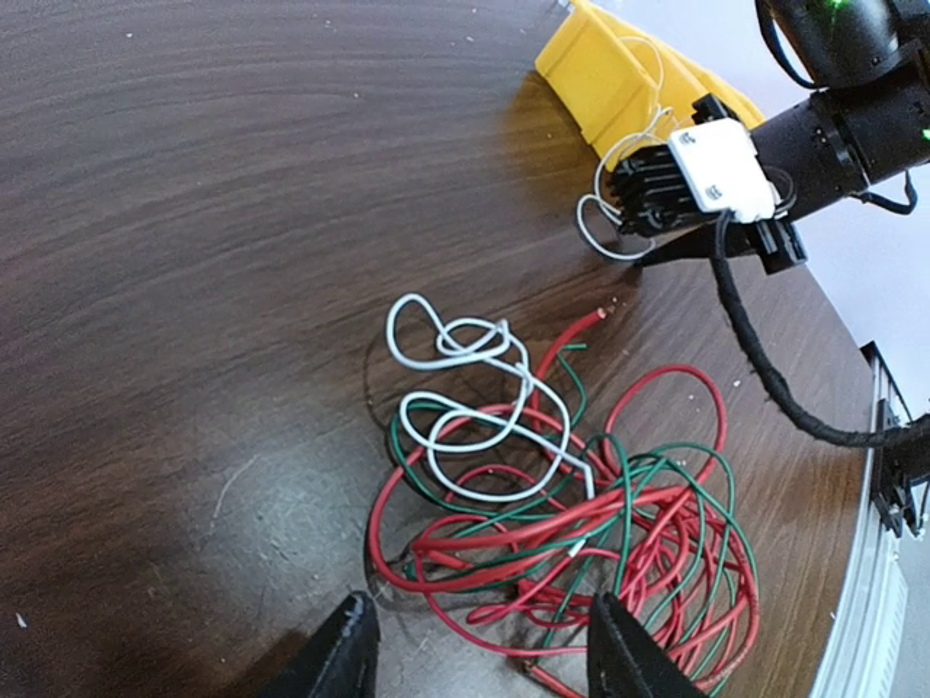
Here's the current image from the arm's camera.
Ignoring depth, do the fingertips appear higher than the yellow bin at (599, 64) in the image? No.
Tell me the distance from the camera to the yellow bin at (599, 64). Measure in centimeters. It's about 32.8 cm away.
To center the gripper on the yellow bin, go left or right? Right for the yellow bin.
